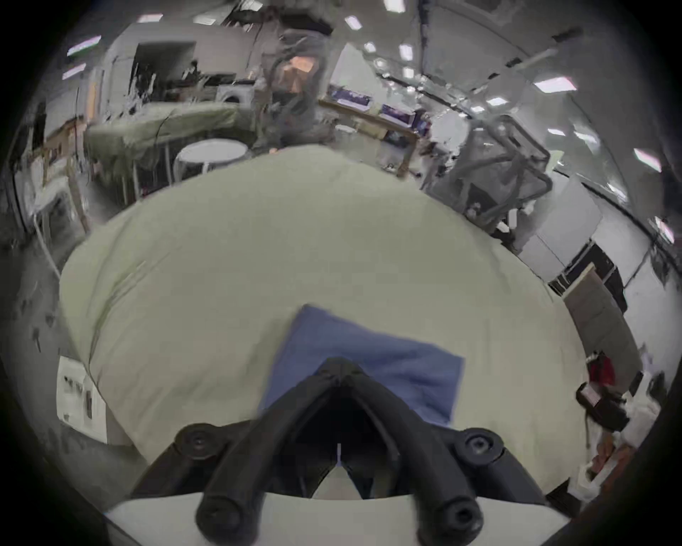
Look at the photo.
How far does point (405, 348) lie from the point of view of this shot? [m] 0.186
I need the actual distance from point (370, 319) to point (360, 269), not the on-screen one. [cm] 10.0
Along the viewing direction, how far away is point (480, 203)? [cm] 86.0
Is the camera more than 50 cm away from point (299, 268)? no
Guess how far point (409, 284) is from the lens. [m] 0.374
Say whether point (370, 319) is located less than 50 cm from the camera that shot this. yes
